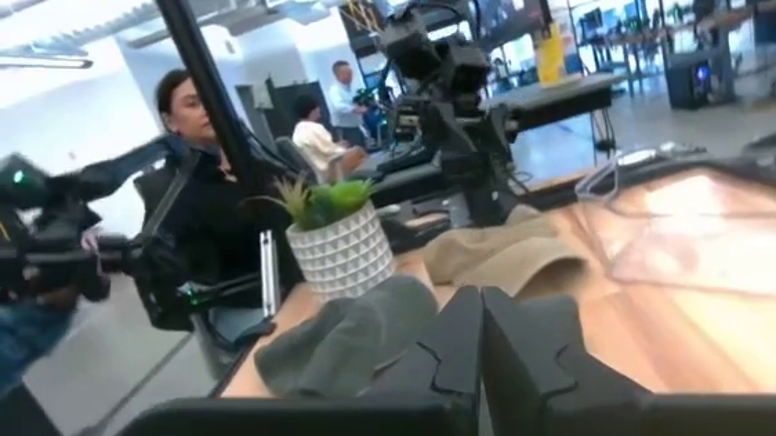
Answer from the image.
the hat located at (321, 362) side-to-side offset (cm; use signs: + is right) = -12.6
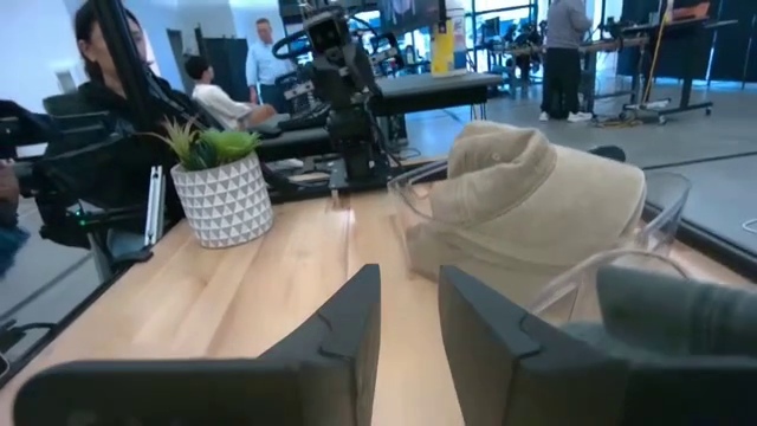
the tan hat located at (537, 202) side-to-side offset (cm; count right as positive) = 13.1
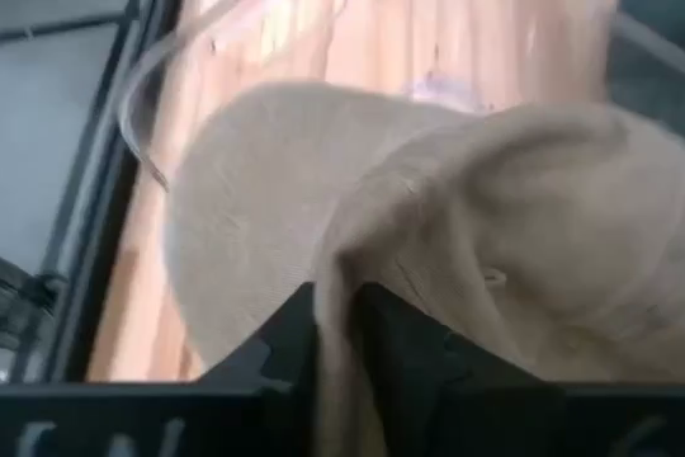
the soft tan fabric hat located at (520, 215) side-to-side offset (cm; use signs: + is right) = 5.4
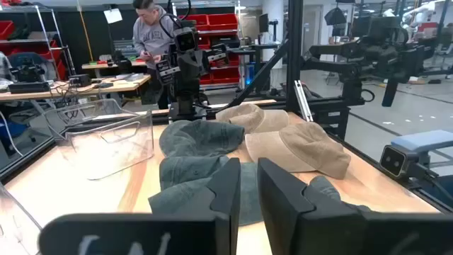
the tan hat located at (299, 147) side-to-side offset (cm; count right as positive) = 12.8
